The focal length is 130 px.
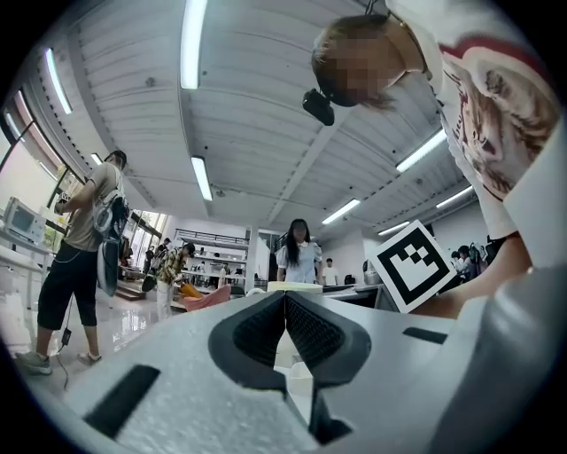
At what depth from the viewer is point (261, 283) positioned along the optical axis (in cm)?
582.2

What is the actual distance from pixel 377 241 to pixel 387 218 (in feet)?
3.51

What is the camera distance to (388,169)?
2.15 m

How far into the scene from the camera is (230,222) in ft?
13.49

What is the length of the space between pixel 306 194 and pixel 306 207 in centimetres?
59.0

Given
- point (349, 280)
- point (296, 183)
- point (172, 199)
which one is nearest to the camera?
point (296, 183)

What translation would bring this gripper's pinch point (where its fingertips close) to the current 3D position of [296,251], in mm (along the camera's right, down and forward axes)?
(120, 201, 1246)

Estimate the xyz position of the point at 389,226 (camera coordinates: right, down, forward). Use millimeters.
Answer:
(4001, -6, 4308)

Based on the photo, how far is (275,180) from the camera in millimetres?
2673

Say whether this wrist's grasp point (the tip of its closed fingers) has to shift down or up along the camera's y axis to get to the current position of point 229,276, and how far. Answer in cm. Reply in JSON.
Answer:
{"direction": "down", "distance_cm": 118.9}

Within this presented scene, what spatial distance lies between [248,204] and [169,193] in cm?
222.6

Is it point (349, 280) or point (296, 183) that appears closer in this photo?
point (296, 183)

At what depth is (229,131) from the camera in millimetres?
1653

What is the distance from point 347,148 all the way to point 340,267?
445.4 cm

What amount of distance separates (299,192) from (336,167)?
3.423 feet

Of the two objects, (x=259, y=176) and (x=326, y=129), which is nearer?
(x=326, y=129)

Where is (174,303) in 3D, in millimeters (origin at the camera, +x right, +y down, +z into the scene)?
(-2496, 1768, 2308)

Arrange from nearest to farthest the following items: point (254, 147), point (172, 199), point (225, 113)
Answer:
point (225, 113) < point (254, 147) < point (172, 199)

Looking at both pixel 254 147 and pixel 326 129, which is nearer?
pixel 326 129

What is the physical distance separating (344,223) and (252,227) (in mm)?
3153

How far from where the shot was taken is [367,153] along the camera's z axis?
191.6cm

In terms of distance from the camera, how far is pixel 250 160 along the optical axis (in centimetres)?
218.3

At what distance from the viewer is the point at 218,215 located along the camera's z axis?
4061 mm

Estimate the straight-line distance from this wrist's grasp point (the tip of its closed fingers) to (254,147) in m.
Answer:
2.31

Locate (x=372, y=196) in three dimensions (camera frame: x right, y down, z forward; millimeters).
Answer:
(2191, -751, 2913)

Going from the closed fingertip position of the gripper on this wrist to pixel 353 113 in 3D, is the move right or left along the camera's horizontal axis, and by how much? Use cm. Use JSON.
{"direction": "right", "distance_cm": 91.1}

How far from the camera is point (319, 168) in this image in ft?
7.68
